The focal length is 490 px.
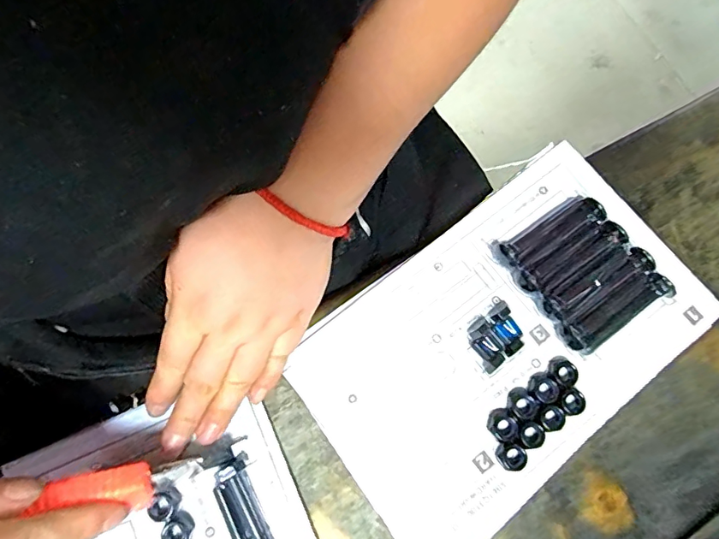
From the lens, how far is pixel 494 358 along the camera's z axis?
0.297m

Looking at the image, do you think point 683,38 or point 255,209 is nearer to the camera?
point 255,209

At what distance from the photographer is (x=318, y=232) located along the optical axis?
0.243 metres

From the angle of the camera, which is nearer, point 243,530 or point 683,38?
point 243,530

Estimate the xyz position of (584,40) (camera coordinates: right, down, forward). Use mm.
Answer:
(593, -604, 1282)

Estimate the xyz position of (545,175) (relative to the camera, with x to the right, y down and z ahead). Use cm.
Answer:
(12.7, -6.4, 33.1)

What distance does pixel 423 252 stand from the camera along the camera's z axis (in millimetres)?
318

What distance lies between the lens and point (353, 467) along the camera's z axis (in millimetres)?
288

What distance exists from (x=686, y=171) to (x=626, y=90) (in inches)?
42.52

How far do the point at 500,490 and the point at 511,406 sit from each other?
0.048 metres

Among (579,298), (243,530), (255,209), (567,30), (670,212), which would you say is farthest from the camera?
(567,30)

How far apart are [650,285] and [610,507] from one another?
0.449 feet

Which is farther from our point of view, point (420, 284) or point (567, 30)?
point (567, 30)

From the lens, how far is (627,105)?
1.226m

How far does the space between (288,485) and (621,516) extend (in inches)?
7.90

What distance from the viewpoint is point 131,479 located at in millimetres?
246

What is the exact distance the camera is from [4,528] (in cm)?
20.3

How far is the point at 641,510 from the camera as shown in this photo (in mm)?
293

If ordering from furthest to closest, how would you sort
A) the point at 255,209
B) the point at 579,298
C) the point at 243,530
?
the point at 579,298 > the point at 243,530 > the point at 255,209

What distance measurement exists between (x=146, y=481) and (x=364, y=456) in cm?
11.8

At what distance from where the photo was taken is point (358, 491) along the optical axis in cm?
29.2

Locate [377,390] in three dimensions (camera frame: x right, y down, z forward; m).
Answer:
(0.011, 0.073, 0.295)

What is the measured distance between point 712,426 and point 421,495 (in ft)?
0.632
